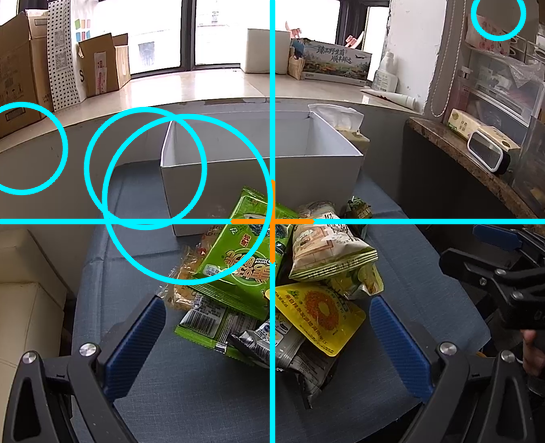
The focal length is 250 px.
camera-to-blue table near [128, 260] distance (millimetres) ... 311
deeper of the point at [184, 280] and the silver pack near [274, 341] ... point at [184, 280]
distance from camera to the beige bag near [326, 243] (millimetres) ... 220
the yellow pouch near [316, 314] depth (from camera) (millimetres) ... 226
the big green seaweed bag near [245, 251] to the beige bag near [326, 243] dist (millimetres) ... 83
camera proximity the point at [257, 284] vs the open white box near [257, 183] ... point at [257, 284]
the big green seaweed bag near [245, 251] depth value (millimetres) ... 252
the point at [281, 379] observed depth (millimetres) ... 220
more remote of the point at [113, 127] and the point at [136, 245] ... point at [113, 127]
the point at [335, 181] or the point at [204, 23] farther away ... point at [204, 23]
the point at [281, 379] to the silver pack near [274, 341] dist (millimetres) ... 61
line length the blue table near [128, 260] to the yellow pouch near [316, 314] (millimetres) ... 266
